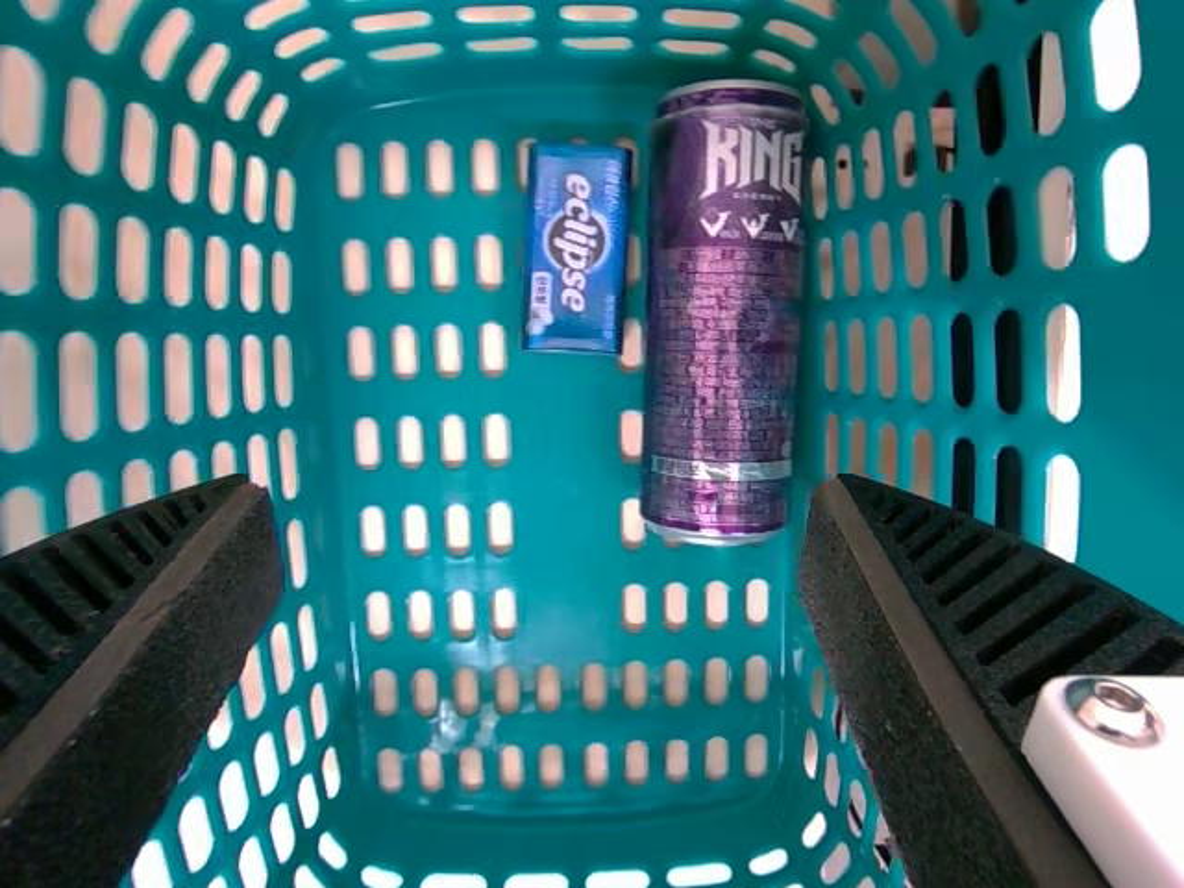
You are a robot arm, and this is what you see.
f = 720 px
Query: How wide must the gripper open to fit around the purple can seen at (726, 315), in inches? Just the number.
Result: 2.1
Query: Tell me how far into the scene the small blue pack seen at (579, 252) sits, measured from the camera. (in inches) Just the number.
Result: 10.8
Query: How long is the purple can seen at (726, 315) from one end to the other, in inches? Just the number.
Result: 6.2
